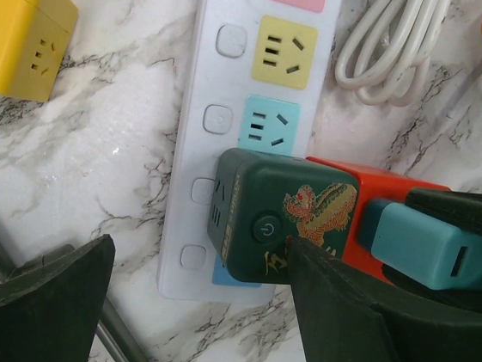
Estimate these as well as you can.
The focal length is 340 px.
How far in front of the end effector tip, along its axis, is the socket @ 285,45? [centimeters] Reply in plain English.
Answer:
Only counting the approach direction, the socket @ 285,45 is forward of the fingertip plane by 10.8 cm.
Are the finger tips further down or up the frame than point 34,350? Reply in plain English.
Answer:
In the frame, the finger tips appear further up.
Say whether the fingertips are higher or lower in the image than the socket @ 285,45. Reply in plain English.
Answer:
In the image, the fingertips appear lower than the socket @ 285,45.
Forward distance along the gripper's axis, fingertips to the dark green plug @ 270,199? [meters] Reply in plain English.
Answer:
The approach-axis offset between the TCP and the dark green plug @ 270,199 is 0.012 m.
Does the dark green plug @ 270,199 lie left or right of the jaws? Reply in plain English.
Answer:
In this image, the dark green plug @ 270,199 sits on the gripper's right.
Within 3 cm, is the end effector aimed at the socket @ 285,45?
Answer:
no
